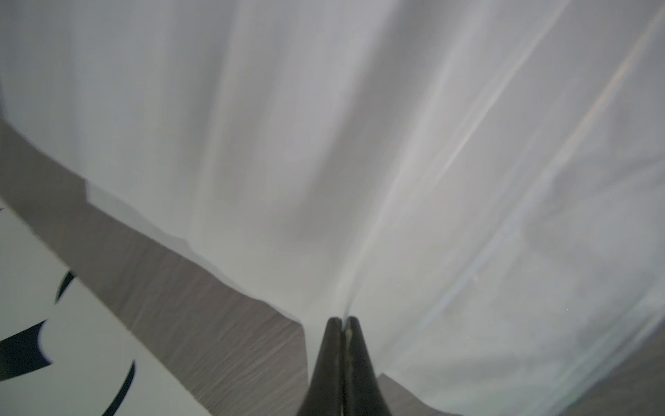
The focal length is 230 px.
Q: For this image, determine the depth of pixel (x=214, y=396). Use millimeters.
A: 199
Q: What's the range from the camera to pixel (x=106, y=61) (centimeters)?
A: 14.3
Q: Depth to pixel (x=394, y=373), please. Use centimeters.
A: 14.6
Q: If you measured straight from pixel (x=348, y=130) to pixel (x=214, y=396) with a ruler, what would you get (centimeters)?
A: 23.5
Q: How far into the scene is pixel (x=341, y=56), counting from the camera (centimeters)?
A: 10.8
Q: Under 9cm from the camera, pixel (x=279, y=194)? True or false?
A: false
